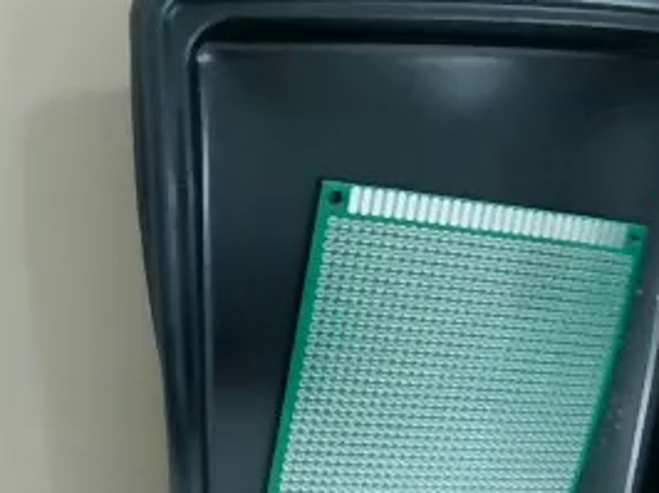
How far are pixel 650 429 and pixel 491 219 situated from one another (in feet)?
0.24

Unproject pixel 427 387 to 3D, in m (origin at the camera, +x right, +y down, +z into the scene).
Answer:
(0.022, 0.031, 0.199)

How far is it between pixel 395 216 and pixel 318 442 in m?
0.05

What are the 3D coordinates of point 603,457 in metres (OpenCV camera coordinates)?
(0.071, 0.053, 0.219)

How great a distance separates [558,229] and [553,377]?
0.04 metres

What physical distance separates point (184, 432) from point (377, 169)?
0.07 meters

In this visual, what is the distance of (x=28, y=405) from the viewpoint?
0.17 metres

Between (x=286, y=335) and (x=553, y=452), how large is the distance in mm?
78

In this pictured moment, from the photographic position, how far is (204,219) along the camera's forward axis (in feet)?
0.57

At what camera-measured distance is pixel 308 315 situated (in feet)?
0.61

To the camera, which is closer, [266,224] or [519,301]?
[266,224]

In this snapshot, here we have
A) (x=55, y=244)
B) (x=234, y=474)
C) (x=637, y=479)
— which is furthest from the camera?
(x=637, y=479)

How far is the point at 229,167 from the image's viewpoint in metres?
0.17

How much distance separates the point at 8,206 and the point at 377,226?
7.5cm

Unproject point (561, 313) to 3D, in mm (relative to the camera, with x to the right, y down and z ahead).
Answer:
(54, 15, 204)

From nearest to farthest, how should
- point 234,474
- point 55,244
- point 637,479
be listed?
point 55,244 < point 234,474 < point 637,479

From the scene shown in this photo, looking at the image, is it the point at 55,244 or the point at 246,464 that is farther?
the point at 246,464

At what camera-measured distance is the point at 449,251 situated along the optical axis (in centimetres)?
19.2

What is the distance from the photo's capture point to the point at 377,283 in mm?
189

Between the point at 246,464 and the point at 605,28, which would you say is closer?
the point at 605,28

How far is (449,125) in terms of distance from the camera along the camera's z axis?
0.18 meters

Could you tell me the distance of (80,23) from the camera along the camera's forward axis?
16.0 centimetres

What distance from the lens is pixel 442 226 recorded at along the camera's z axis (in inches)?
7.48
